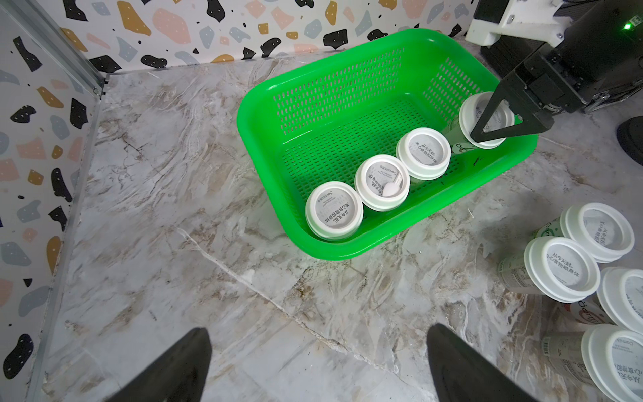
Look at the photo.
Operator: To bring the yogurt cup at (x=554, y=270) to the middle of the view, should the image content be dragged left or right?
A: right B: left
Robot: B: left
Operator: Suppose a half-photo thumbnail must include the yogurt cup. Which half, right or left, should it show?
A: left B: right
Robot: B: right
